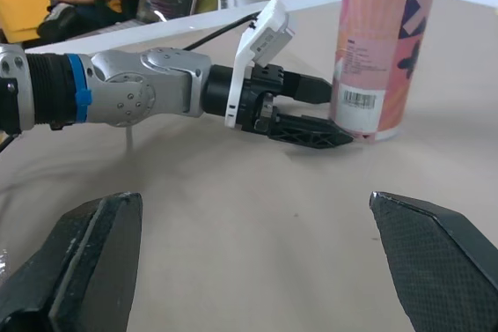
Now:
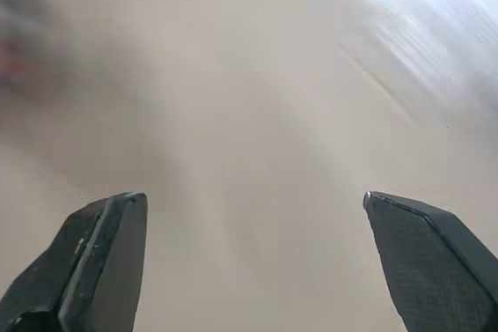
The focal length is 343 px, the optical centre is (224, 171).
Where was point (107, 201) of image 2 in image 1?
on the gripper
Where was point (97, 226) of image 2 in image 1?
on the gripper
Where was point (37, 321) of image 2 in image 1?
on the gripper
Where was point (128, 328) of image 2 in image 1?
on the gripper
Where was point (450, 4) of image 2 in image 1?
out of view
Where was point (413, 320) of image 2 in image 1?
on the gripper
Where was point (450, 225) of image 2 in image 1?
on the gripper
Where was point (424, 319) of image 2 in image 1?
on the gripper
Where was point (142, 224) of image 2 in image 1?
on the gripper
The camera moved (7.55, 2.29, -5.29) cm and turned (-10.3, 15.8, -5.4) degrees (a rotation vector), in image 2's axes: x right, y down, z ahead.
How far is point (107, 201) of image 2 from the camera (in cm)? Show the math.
Match in image 1: it moves with the camera, so can't triangulate
Estimated depth ≈ 8.0 cm
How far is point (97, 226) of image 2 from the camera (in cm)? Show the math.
Match in image 1: it moves with the camera, so can't triangulate
Estimated depth ≈ 7.0 cm
